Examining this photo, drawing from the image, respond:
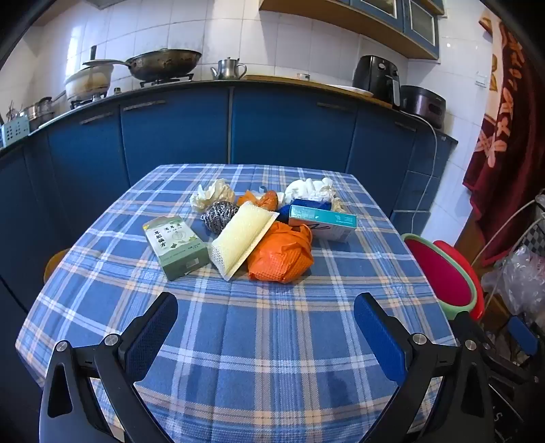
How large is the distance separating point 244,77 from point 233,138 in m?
0.209

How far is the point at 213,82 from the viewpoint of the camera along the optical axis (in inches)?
19.94

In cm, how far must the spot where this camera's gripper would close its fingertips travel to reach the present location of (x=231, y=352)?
8.0

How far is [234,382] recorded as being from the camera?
137 mm

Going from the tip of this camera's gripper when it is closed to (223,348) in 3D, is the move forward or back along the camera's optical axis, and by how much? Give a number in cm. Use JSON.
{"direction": "forward", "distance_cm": 3.1}

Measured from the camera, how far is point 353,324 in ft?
0.614

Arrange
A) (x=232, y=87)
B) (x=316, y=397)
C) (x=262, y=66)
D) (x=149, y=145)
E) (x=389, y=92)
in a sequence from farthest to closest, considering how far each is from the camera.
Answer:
(x=262, y=66) → (x=389, y=92) → (x=149, y=145) → (x=232, y=87) → (x=316, y=397)

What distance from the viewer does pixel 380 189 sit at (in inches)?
35.06

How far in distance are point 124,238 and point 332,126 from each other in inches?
28.51

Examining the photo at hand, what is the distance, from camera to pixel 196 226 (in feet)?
0.988

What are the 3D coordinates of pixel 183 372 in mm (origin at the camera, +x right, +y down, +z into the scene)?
(-70, 116, 137)

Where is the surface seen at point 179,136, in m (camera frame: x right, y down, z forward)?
(-0.288, -0.314, 0.591)

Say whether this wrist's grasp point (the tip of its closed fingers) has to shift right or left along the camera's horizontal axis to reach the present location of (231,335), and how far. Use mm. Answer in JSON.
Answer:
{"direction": "left", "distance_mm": 32}

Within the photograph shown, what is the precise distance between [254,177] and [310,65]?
97.6 cm

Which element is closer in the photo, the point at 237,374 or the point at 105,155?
the point at 237,374

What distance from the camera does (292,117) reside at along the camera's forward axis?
62.8cm

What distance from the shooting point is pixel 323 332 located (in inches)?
7.15

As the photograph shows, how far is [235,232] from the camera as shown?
23.5 centimetres

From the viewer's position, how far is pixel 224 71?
77.0cm

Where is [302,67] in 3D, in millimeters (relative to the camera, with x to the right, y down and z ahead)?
(198, -935, 904)

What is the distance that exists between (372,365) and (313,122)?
2.358 feet

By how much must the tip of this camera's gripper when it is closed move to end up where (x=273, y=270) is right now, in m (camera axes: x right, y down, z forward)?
(0.006, 0.002, 0.077)

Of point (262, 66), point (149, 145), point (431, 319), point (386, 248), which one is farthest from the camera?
point (262, 66)

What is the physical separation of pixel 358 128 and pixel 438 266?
57.3cm

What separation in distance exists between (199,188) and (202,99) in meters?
0.437

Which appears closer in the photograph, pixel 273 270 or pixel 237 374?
pixel 237 374

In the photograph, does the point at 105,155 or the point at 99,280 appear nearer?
the point at 99,280
